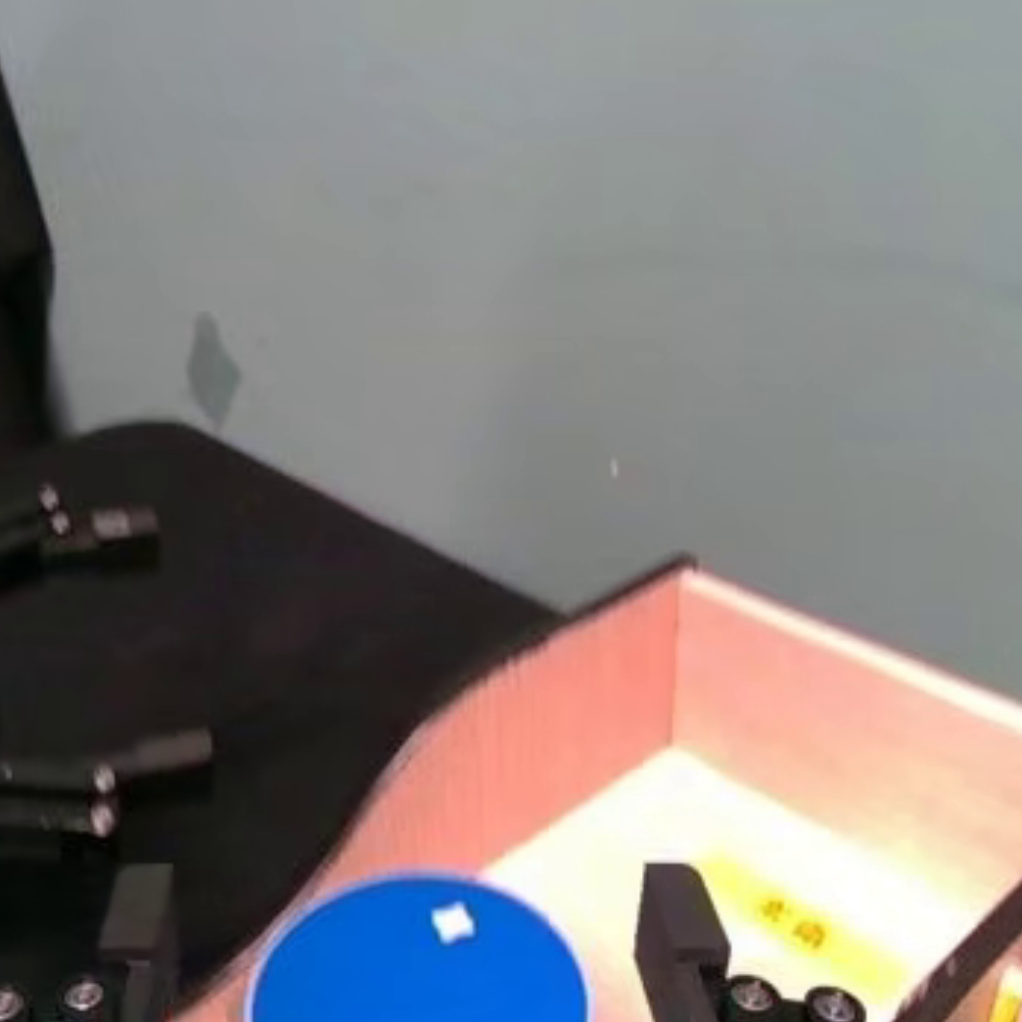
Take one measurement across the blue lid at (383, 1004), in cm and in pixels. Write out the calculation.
Real size ≈ 5.2 cm
Edge pixels: (251, 1004), (588, 1004)
Size in pixels = 588 − 251 = 337 px
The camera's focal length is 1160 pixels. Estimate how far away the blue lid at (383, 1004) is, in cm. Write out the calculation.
Distance = focal length × real size / size in pixels = 1160 × 5.2 / 337 = 17.9 cm
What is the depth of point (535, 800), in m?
0.282
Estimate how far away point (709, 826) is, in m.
0.284
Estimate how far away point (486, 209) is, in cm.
49.0
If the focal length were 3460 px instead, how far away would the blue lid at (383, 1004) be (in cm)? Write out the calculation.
Distance = focal length × real size / size in pixels = 3460 × 5.2 / 337 = 53.4 cm
